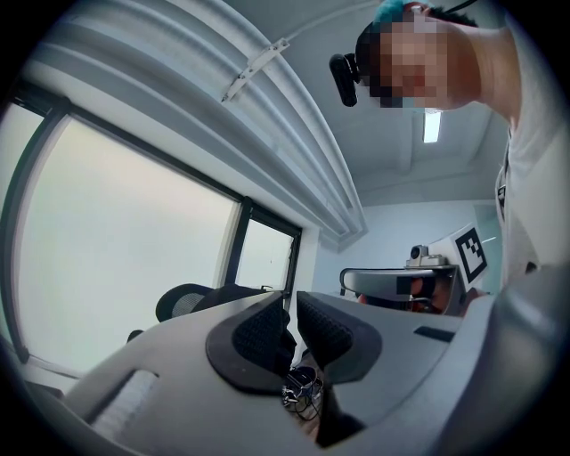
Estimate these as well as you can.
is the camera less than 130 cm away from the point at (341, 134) No.
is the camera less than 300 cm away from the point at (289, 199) Yes.
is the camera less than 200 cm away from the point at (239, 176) Yes.
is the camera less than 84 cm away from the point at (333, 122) No.
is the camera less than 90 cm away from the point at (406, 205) No.
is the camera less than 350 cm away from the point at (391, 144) Yes.
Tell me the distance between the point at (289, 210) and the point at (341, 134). About 160 cm, straight-line.
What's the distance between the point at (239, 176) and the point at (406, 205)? approx 262 cm
